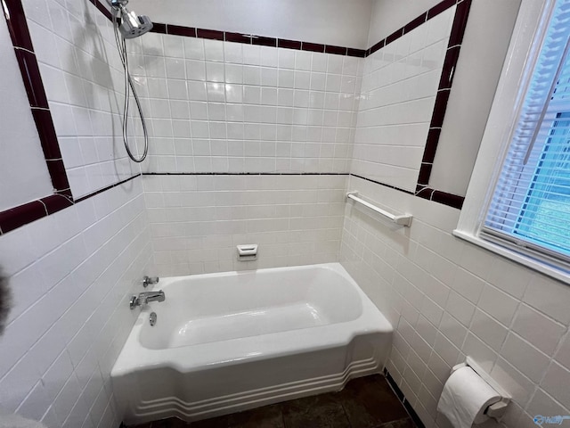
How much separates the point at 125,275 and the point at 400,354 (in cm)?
152

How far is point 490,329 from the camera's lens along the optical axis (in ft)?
2.52

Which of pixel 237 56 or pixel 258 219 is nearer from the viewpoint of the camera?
pixel 237 56

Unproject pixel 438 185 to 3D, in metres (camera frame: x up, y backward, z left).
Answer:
(0.12, -0.95, -0.66)

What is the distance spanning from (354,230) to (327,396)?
3.30ft

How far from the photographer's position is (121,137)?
3.72ft

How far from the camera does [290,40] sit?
1327 millimetres

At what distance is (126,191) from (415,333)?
1645 mm

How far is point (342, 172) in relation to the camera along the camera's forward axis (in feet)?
5.38

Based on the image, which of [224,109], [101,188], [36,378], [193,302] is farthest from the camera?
[193,302]

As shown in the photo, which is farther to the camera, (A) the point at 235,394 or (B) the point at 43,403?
(A) the point at 235,394

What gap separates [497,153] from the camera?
29.2 inches

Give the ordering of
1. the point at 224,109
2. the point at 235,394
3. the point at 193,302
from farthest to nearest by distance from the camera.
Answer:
the point at 193,302
the point at 224,109
the point at 235,394

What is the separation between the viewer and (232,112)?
137 centimetres

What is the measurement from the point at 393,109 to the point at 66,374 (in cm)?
173

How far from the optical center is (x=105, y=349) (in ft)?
3.06

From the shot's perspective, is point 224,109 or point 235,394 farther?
point 224,109

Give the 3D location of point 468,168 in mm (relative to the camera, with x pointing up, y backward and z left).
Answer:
(170, -827, -681)

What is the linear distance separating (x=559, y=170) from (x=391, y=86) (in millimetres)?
834

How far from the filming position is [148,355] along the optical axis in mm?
1044

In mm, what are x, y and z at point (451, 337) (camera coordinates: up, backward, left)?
(-505, -913, -683)

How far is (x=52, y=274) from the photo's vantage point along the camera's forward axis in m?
0.65

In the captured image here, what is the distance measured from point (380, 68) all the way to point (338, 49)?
30cm
